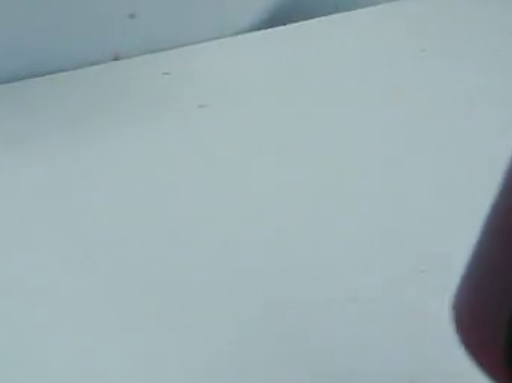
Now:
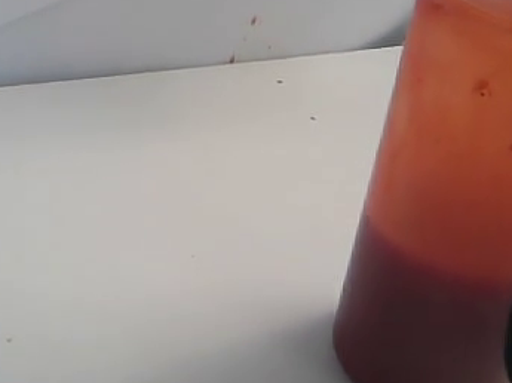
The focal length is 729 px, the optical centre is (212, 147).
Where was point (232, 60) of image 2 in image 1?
[115, 57]
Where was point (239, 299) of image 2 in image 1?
[133, 290]
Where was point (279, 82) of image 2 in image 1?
[164, 74]
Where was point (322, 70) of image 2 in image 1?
[206, 57]
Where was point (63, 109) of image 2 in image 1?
out of view
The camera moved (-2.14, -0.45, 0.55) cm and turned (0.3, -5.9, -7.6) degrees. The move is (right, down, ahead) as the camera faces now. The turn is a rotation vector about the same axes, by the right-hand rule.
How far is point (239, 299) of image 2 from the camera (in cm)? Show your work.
Same point in image 1: (133, 290)
Lens distortion: small
Without the rotation = (133, 290) rotated by (-0.3, 5.9, 7.6) degrees = (190, 286)
Parallax in x = 190 − 239 = -49 px
Pixels from centre = 190 − 212 = -22 px
Depth = (focal length × move right − pixels from centre × move ahead) ÷ parallax = (729 × (-2.14) − (-22) × 0.55) ÷ (-49) = (-1560.06 − (-12.1)) ÷ (-49) = -1547.96 ÷ (-49) = 31.6 cm
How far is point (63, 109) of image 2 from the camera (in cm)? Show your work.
Same point in image 1: out of view, so can't triangulate
Estimated depth ≈ 43.4 cm
